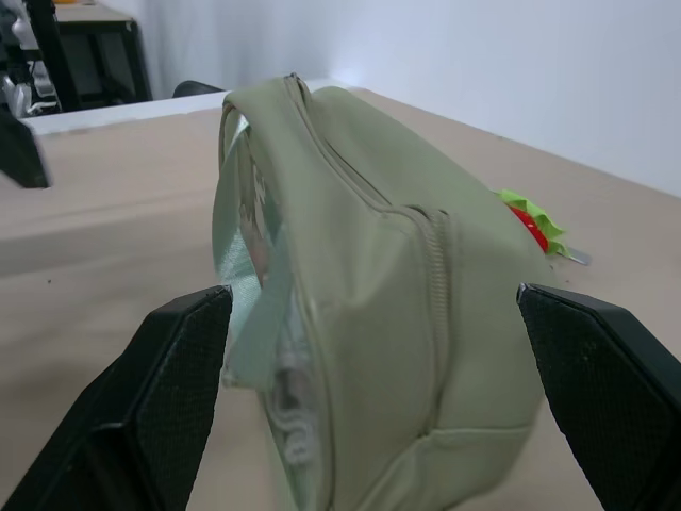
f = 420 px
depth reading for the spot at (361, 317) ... 12.1 centimeters
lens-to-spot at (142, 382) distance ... 6.2 centimeters
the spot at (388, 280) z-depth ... 12.5 centimeters
